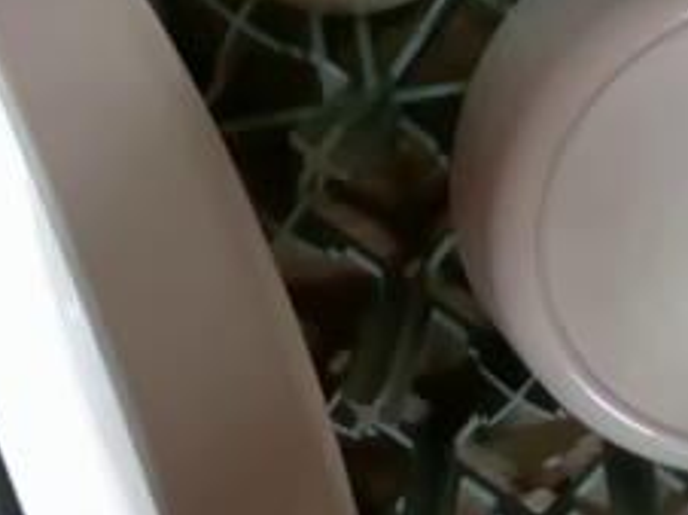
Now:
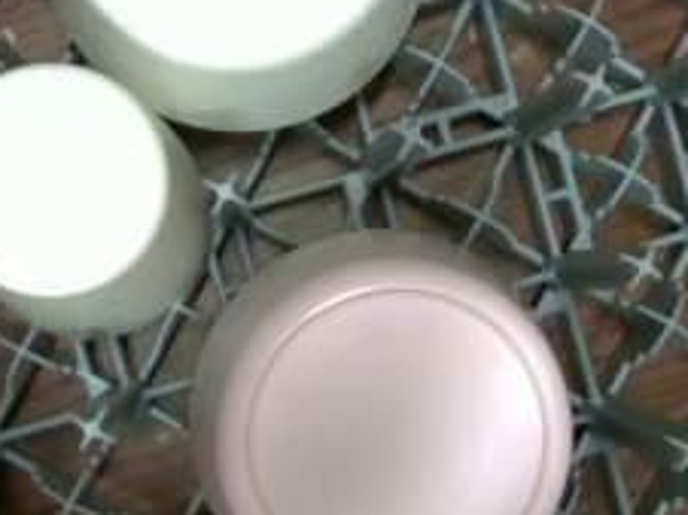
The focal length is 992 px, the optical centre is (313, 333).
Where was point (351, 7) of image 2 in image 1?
out of view
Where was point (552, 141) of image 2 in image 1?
out of view
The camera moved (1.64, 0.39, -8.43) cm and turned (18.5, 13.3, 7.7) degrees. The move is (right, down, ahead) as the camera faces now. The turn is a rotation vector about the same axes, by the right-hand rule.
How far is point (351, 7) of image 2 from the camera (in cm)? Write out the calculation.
Same point in image 1: out of view, so can't triangulate
Estimated depth ≈ 26.4 cm
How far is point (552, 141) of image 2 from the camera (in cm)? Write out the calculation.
Same point in image 1: out of view, so can't triangulate
Estimated depth ≈ 34.4 cm
